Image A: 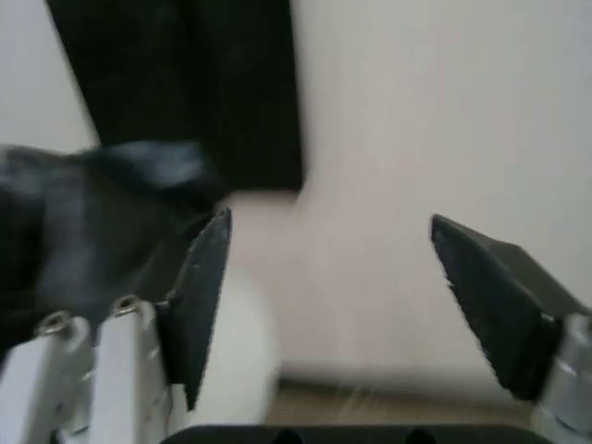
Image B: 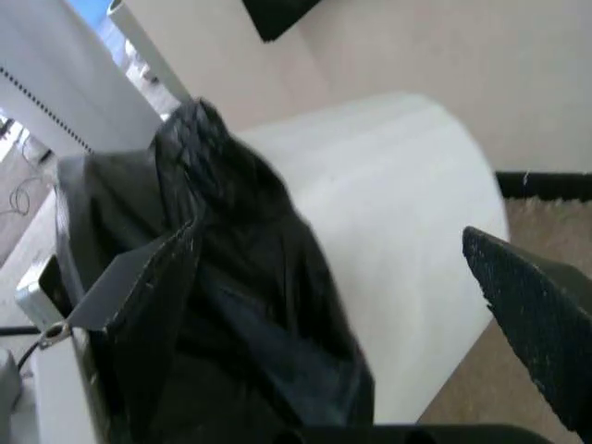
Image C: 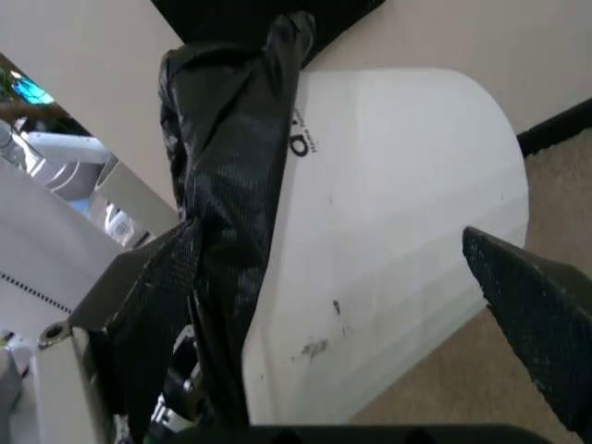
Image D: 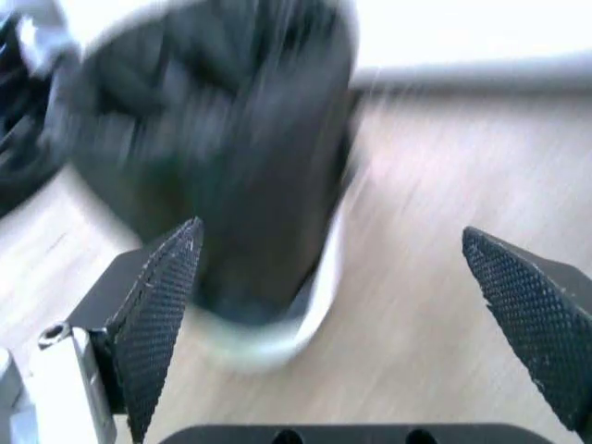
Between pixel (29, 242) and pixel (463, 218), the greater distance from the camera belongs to pixel (29, 242).
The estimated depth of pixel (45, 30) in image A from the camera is 46.1 cm.
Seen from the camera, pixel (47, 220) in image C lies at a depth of 118.1 cm.
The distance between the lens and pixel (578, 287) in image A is 49.8 cm.
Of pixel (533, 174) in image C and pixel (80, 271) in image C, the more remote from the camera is pixel (80, 271) in image C.
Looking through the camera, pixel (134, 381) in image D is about 7.5 cm away.
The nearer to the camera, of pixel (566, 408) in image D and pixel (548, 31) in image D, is pixel (566, 408) in image D.
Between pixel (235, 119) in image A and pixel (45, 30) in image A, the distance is 31.3 cm.
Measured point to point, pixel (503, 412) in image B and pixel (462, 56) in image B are 42.3 cm apart.
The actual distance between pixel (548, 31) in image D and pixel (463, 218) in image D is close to 30.8 cm.
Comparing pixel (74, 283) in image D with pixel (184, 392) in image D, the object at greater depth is pixel (74, 283) in image D.
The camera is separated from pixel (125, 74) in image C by 65.1 cm.
